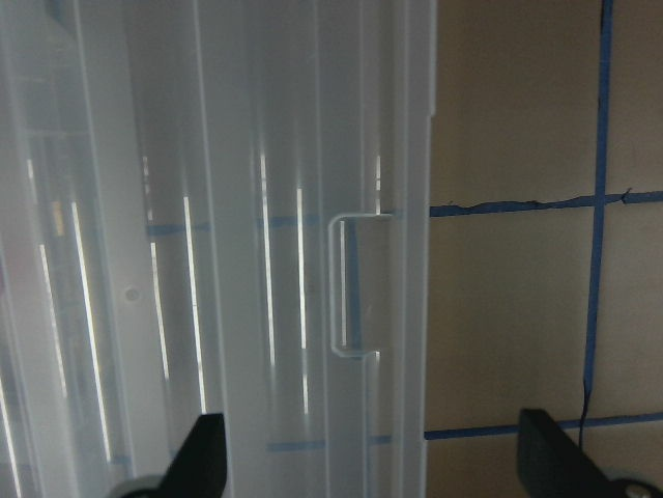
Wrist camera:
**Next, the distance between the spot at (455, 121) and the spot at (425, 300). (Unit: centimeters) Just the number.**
17.1

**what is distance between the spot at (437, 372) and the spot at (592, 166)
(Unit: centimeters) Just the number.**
24.8

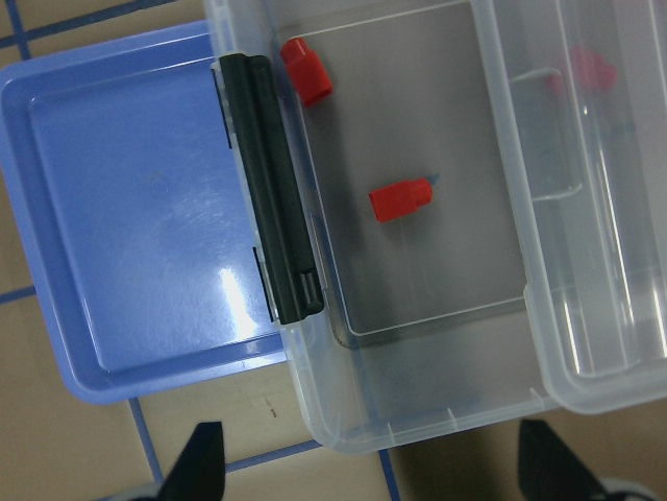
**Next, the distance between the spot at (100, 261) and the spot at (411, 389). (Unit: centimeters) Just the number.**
34.7

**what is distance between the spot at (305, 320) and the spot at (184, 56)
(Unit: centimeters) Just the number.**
30.1

